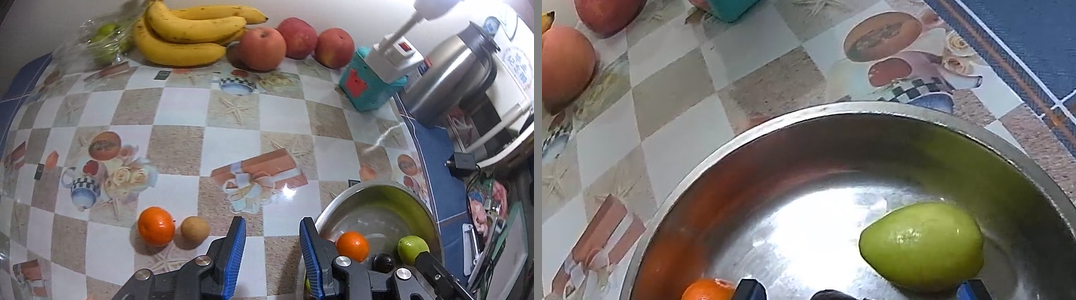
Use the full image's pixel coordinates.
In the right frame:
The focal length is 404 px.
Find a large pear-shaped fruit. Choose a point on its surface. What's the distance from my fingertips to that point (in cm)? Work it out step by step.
Where the fingertips would meet: pixel (861, 296), depth ≈ 12.9 cm
Large pear-shaped fruit: pixel (922, 245), depth ≈ 16.3 cm
Forward = object depth - fingertip depth = 16.3 - 12.9 = 3.4 cm
Right of the fingertips ≈ 2.5 cm
Down from the fingertips ≈ -1.2 cm
Straight-line distance = sqrt(forward^2 + right^2 + down^2) = sqrt(3.4^2 + 2.5^2 + (-1.2)^2) = 4.4 cm
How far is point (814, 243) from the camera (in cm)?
20.7
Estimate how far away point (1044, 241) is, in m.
0.165
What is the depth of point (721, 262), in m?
0.211
